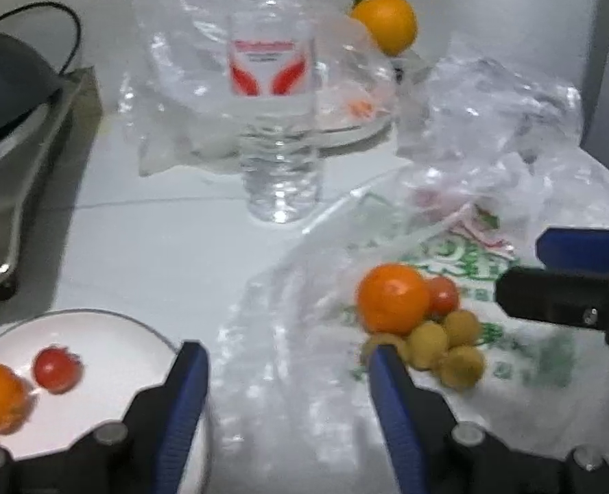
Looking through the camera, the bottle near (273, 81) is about 27.0 cm away.
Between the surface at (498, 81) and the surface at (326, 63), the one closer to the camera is the surface at (498, 81).
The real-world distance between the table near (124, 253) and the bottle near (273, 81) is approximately 17.9 cm.
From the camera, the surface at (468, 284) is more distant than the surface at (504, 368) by 5.6 cm.
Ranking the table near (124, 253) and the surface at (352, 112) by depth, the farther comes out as the surface at (352, 112).
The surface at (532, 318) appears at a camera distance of 12.8 cm.
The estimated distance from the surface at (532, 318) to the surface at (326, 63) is 34.9 cm.
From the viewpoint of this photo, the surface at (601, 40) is 69.6 cm away.
